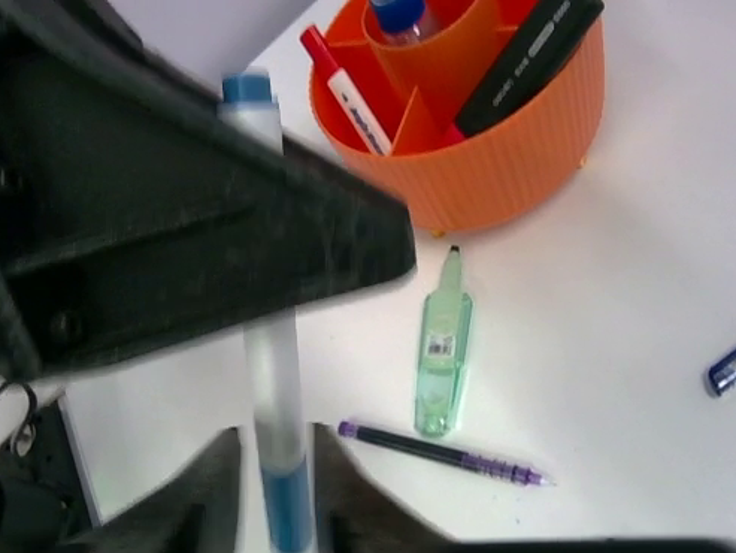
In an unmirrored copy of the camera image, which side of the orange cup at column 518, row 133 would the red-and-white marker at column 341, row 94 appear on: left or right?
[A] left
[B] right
A
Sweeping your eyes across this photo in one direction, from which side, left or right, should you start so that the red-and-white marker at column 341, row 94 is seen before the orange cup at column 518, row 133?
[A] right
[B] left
B
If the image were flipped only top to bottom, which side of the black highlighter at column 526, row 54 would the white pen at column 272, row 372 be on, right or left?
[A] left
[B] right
A
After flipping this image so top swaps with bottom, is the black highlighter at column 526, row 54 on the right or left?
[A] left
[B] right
B
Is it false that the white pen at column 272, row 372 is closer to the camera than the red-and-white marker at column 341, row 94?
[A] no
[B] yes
A
